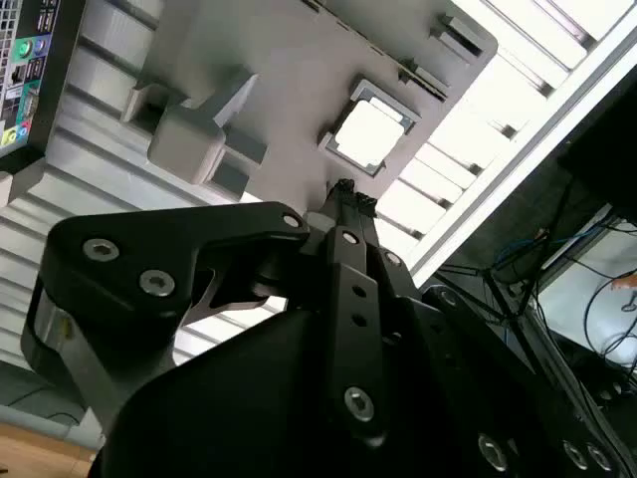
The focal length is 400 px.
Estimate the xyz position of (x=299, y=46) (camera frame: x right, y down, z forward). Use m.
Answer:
(-0.013, -0.140, 0.288)

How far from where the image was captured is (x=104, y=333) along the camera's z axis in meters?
0.07

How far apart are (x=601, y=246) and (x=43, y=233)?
4.641ft

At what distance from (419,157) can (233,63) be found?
0.17m

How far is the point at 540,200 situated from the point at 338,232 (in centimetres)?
139.2

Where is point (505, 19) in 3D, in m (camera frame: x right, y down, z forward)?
(0.135, -0.157, 0.281)

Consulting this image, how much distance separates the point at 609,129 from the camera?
111.3 cm

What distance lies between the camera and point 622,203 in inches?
38.06

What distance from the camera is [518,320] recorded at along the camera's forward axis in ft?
3.59

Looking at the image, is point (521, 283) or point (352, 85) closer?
point (352, 85)

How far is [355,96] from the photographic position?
294mm

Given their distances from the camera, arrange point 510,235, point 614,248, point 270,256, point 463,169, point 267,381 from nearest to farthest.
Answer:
point 267,381
point 270,256
point 463,169
point 614,248
point 510,235

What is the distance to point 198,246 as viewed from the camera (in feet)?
0.29

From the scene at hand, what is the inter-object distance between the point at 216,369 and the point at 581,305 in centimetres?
159.4

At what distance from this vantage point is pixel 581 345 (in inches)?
57.40

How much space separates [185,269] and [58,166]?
345mm

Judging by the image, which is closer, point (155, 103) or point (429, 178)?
point (155, 103)

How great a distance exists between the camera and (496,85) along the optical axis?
305mm

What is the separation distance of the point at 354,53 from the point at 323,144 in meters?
0.07

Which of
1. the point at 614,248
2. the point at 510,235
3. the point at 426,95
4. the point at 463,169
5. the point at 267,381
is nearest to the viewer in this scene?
the point at 267,381

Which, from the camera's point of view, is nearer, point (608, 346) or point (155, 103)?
point (155, 103)

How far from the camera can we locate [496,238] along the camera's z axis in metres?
1.38

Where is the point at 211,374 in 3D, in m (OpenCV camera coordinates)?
(-0.017, 0.023, 0.065)
